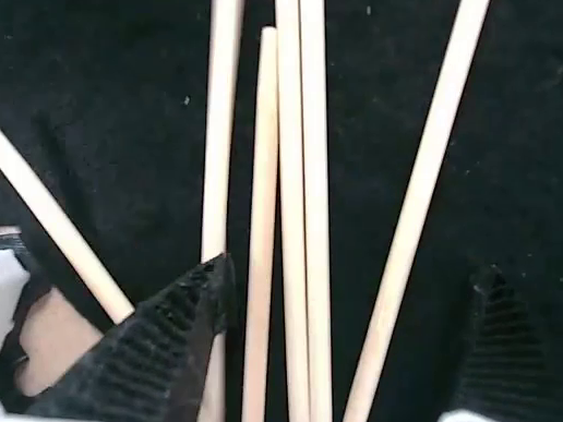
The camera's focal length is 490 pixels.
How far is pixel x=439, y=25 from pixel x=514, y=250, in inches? roughly 2.3 inches
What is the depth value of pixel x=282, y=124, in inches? Pixel x=282, y=124 sits about 5.0 inches away.
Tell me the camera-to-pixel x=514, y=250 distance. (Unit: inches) Close to 4.9 inches.
